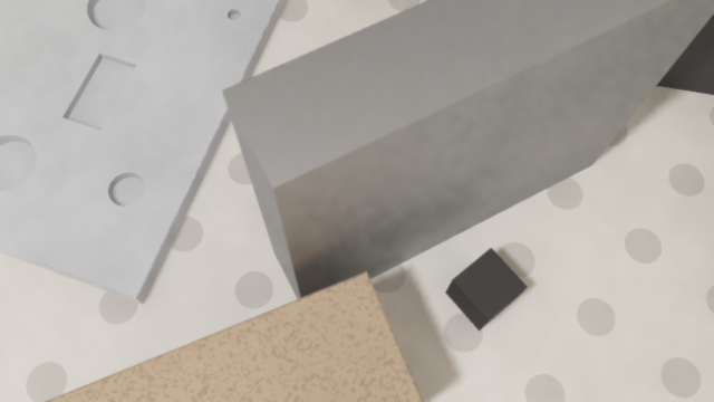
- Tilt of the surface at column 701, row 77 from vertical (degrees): 0
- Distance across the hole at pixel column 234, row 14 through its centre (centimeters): 0.7
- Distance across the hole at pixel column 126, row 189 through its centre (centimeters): 1.7
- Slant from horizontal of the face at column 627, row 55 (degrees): 90
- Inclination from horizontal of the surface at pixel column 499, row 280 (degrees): 0
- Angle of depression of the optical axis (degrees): 68
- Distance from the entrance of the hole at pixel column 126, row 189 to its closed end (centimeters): 0.5
